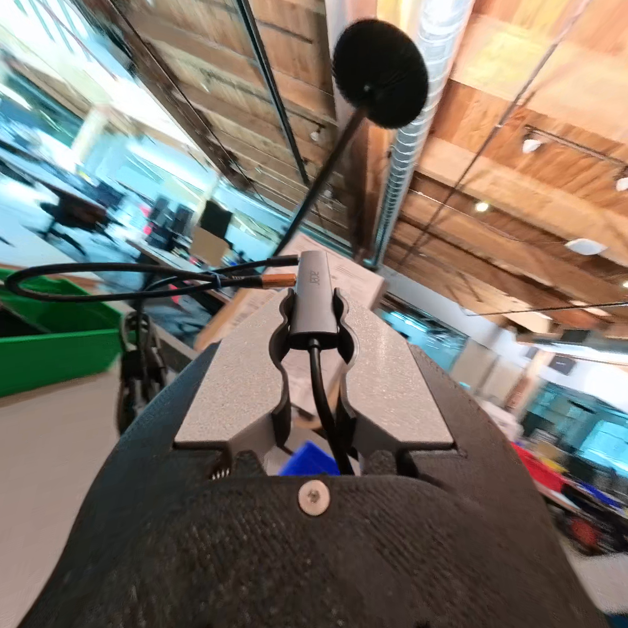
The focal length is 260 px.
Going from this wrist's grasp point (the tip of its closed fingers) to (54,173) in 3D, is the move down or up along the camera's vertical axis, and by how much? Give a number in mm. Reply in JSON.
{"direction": "up", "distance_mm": 1946}

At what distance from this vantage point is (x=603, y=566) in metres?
2.12

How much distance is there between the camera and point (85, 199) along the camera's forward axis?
2802mm

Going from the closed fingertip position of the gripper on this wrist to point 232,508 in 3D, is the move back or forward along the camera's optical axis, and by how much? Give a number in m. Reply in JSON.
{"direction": "back", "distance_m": 0.105}

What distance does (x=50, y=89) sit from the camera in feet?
15.39

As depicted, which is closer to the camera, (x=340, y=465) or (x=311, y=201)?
(x=340, y=465)

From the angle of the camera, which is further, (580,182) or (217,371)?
(580,182)

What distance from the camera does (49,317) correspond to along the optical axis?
53.7 centimetres

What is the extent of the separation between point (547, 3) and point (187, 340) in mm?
3787

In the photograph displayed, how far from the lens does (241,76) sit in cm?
362.3

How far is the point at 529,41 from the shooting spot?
1847mm

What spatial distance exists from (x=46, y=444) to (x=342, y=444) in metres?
0.43

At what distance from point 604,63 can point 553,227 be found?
5.081ft

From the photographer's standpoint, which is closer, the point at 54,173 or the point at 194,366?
the point at 194,366

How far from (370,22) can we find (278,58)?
11.170ft

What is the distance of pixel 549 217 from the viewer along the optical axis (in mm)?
2894

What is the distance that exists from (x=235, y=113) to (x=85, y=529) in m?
6.39

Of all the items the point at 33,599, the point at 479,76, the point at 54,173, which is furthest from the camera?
the point at 54,173

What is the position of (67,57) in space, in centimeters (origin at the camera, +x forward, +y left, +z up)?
(454.9, 426.1, 443.0)

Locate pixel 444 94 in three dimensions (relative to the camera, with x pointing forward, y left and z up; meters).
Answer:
(2.613, -1.289, 2.178)

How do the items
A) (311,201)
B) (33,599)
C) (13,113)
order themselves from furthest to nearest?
(13,113) > (311,201) > (33,599)

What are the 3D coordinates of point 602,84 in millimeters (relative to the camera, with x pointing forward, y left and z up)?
(1757, -1923, 1532)

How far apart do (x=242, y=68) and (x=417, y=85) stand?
3954 mm

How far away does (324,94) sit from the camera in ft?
11.09

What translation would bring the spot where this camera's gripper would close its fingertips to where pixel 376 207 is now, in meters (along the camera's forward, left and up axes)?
(4.222, -1.045, 1.753)

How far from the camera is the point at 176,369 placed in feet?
2.17

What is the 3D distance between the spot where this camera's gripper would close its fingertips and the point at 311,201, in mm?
992
